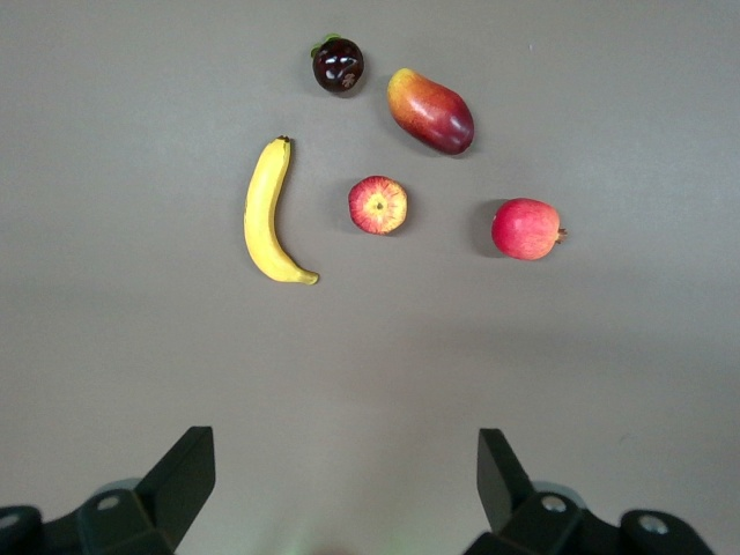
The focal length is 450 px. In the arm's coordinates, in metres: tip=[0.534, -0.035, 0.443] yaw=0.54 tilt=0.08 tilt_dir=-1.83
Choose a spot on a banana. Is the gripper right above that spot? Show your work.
Banana: pixel (268, 214)
Going straight down, the gripper lands at: (385, 280)
Offset right in the image ~ -0.145 m
Offset up in the image ~ 0.092 m
Image right, in the arm's axes = (cos(yaw), sin(yaw)) = (cos(0.54), sin(0.54)) = (0.858, 0.514)
Image up, in the arm's axes = (-sin(yaw), cos(yaw)) = (-0.514, 0.858)
Move = offset right * image right + offset up * image up = -0.145 * (0.858, 0.514) + 0.092 * (-0.514, 0.858) = (-0.172, 0.004) m
Target = tip + move = (0.534, -0.035) + (-0.172, 0.004) = (0.362, -0.031) m
Length of the move = sqrt((-0.172)**2 + 0.004**2) = 0.172 m
Lined up (within 0.02 m)? 0.172 >= 0.02, so no
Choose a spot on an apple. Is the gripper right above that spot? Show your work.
Apple: pixel (379, 205)
Going straight down, the gripper lands at: (385, 280)
Offset right in the image ~ -0.003 m
Offset up in the image ~ 0.100 m
Image right, in the arm's axes = (cos(yaw), sin(yaw)) = (cos(0.54), sin(0.54)) = (0.858, 0.514)
Image up, in the arm's axes = (-sin(yaw), cos(yaw)) = (-0.514, 0.858)
Move = offset right * image right + offset up * image up = -0.003 * (0.858, 0.514) + 0.100 * (-0.514, 0.858) = (-0.054, 0.084) m
Target = tip + move = (0.534, -0.035) + (-0.054, 0.084) = (0.480, 0.049) m
Length of the move = sqrt((-0.054)**2 + 0.084**2) = 0.100 m
Lined up (within 0.02 m)? 0.100 >= 0.02, so no
